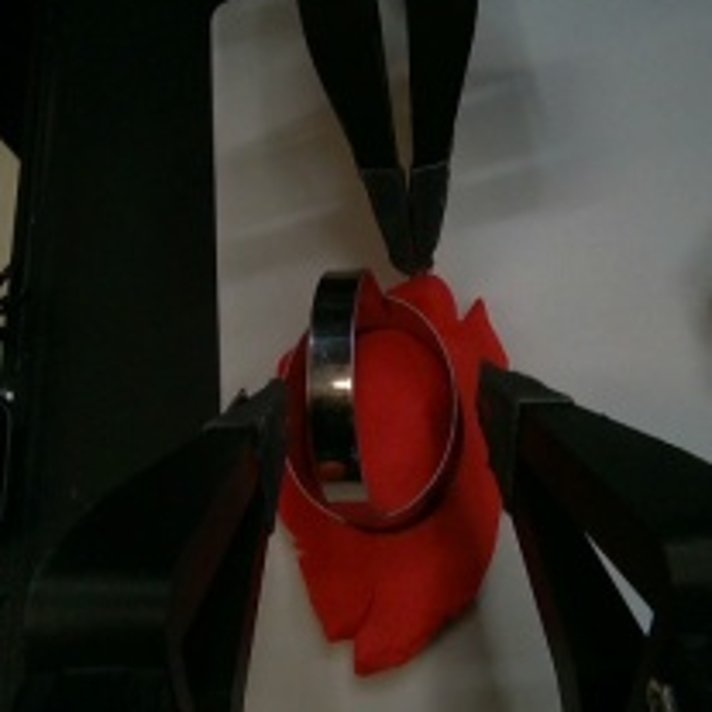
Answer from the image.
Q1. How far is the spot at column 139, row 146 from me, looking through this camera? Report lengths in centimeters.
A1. around 27.1 cm

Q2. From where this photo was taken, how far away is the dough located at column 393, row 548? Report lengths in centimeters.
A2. around 18.1 cm

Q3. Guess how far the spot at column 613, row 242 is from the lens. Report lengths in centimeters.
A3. around 20.1 cm

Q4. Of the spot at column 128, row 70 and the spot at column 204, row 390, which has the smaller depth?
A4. the spot at column 204, row 390

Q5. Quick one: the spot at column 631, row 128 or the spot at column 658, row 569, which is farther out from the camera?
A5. the spot at column 631, row 128

